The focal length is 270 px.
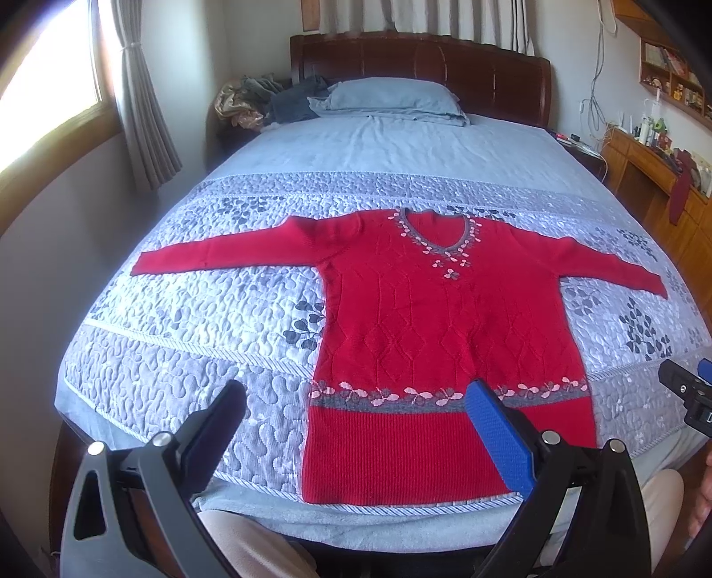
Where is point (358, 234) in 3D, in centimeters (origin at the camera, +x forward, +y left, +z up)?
(54.4, -0.8, 13.9)

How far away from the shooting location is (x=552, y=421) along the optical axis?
268 millimetres

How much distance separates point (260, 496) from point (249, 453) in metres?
0.05

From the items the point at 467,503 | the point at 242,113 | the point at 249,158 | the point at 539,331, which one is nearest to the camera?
the point at 467,503

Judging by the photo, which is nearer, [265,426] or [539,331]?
[265,426]

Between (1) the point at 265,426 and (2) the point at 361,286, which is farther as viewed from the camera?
(2) the point at 361,286

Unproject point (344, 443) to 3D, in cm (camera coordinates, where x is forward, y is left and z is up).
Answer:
(27.4, 1.2, -15.6)

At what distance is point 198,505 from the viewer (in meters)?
0.22

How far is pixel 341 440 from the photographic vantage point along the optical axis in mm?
275

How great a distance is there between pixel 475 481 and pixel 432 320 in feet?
0.76

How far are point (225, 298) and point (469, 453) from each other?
1.398ft

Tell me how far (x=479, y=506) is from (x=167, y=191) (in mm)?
1710

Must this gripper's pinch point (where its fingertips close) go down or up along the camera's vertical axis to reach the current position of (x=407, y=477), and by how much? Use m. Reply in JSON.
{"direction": "down", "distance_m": 0.154}

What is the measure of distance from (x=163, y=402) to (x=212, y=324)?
0.15m

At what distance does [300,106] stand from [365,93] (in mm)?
356

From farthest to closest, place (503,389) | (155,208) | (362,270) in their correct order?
(155,208)
(362,270)
(503,389)

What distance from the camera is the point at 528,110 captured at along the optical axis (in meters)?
1.25

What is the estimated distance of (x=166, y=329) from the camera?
373mm

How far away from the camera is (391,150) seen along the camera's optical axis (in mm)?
892

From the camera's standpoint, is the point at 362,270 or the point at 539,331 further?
the point at 362,270

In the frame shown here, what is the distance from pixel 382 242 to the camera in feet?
1.74

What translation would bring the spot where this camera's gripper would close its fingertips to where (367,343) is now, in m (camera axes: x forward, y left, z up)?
(0.233, -0.017, -0.020)

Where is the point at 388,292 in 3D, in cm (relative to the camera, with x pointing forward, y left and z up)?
(43.2, -5.3, 1.7)

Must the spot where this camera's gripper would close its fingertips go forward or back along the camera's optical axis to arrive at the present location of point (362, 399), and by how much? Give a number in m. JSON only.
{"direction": "forward", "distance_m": 0.179}

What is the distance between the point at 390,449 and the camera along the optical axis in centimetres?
26.9

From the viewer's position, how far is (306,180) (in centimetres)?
73.7

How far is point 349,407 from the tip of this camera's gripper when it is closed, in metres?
0.19
